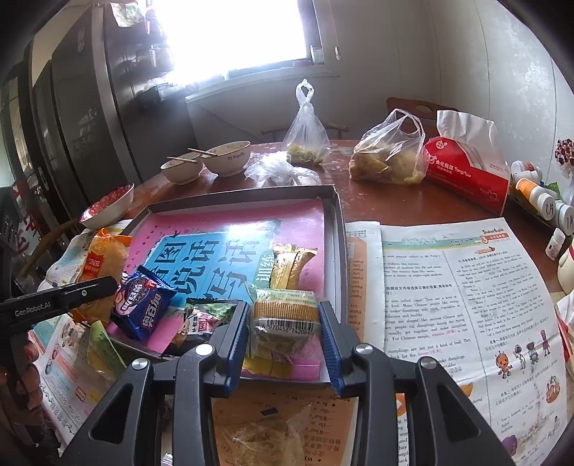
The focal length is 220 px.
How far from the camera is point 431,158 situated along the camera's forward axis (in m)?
0.298

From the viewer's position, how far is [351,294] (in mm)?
184

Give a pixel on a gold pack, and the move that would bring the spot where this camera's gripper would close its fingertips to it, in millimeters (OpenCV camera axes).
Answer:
(289, 265), offset (3, -25, 34)

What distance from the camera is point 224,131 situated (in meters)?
1.182

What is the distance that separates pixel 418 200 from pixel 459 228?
87 mm

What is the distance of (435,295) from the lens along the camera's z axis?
167mm

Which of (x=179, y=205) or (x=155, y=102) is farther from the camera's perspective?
(x=155, y=102)

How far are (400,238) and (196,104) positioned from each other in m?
1.397

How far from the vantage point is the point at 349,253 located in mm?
221

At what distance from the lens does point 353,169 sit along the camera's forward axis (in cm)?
35.8

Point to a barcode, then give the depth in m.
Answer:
(283, 323), 0.105 m

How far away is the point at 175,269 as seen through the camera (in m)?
0.229

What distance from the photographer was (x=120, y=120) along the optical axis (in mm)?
623

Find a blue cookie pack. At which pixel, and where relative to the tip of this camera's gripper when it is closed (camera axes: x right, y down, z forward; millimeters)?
(144,308), offset (-127, 15, 34)

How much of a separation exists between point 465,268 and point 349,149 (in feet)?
1.425

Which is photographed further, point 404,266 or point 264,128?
point 264,128

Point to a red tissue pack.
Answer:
(470, 172)

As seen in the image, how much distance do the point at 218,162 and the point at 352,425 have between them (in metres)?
0.464

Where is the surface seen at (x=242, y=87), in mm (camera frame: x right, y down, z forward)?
(-239, -938, 995)

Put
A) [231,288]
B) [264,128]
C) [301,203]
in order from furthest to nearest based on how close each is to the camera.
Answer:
1. [264,128]
2. [301,203]
3. [231,288]

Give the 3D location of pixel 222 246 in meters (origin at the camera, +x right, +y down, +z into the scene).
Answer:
(-0.070, -0.005, 0.245)
